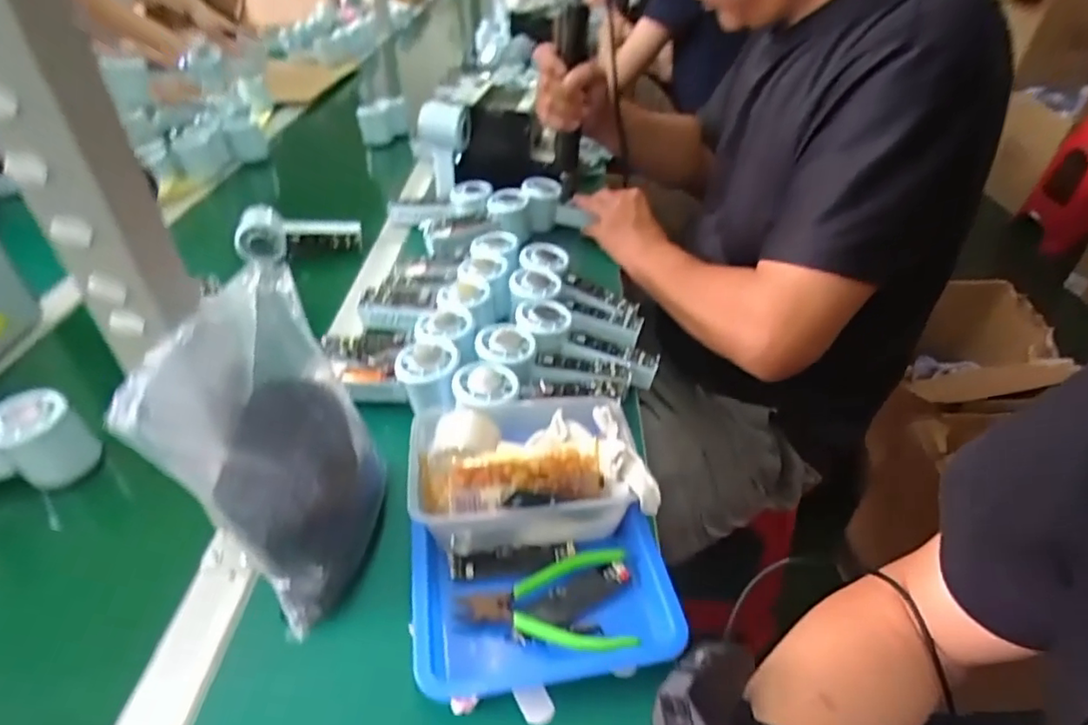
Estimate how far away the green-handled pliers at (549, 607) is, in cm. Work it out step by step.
Edge pixels: (457, 601), (628, 580)
Physical span parallel to the image plane: about 11.7 cm
Span in pixels = sqrt((628 - 457)^2 + (601 - 580)^2) = 172 px
Focal length: about 590 px
Distance from the camera = focal length * physical span / span in pixels = 590 * 11.7 / 172 = 40.1 cm
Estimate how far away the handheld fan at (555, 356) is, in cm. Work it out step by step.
Edge pixels: (475, 338), (657, 369)
Physical span parallel to the image plane: about 18.0 cm
Span in pixels = sqrt((657 - 475)^2 + (369 - 338)^2) = 185 px
Distance from the camera = focal length * physical span / span in pixels = 590 * 18.0 / 185 = 57.4 cm
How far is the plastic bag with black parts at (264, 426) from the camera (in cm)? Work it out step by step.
Edge pixels: (159, 343), (362, 570)
Physical span parallel to the image plane: about 19.8 cm
Span in pixels = sqrt((362 - 159)^2 + (570 - 343)^2) = 305 px
Distance from the camera = focal length * physical span / span in pixels = 590 * 19.8 / 305 = 38.3 cm
